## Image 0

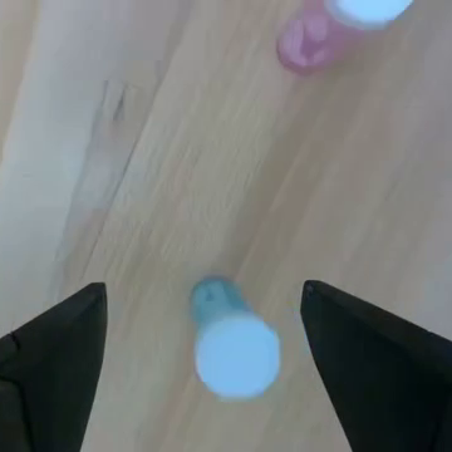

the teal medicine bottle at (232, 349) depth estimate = 12.6 centimeters
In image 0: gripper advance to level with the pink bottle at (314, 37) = 8.8 centimeters
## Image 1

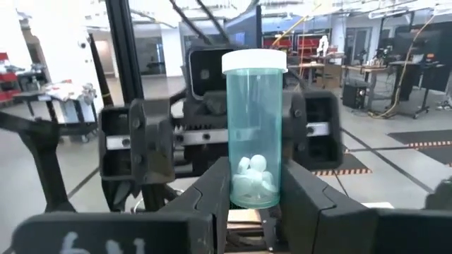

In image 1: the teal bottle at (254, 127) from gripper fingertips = 2.4 centimeters
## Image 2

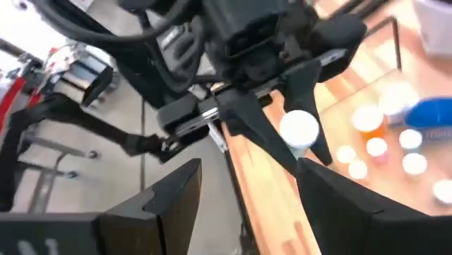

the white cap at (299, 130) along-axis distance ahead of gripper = 5.1 centimeters
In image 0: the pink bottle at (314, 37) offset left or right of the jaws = 5.1 centimeters to the right
